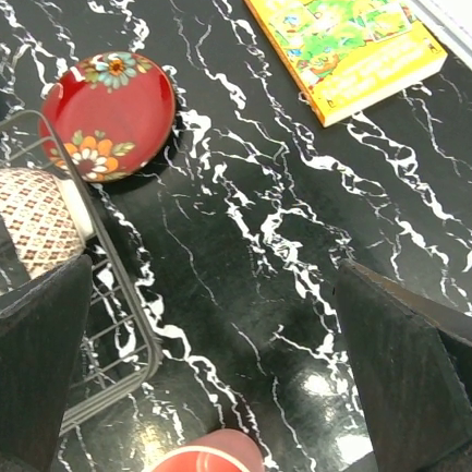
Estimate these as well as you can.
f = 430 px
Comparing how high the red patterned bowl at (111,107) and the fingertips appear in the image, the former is higher.
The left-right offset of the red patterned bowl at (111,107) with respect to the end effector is 11.1 cm left.
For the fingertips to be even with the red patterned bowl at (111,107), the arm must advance 32.0 cm.
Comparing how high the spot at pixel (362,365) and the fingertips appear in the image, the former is lower.
